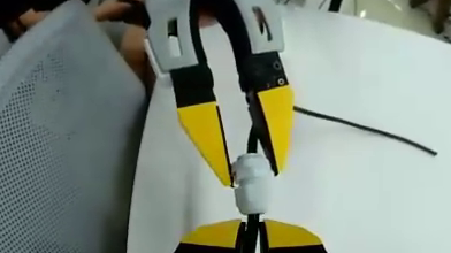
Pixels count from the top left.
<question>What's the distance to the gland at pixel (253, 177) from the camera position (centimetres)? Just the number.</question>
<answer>12.2</answer>
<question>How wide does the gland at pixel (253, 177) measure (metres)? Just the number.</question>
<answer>0.019</answer>
